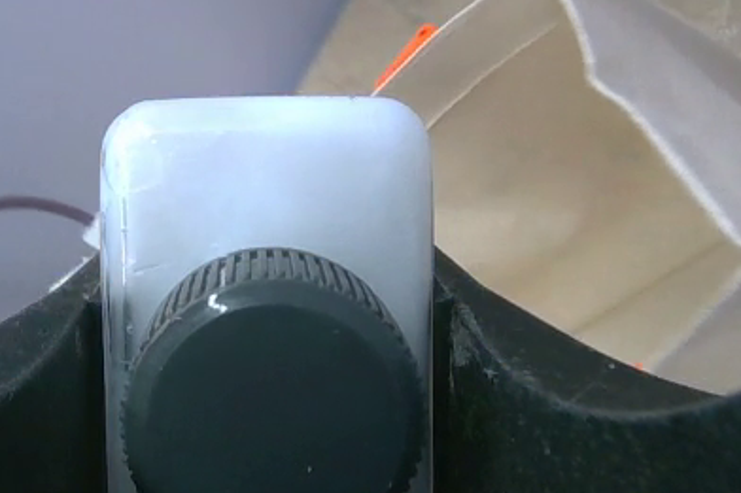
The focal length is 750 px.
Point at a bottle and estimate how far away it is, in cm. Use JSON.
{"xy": [267, 221], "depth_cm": 10.4}
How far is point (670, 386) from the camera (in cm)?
7.2
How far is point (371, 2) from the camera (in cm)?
73.9
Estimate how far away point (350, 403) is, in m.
0.084
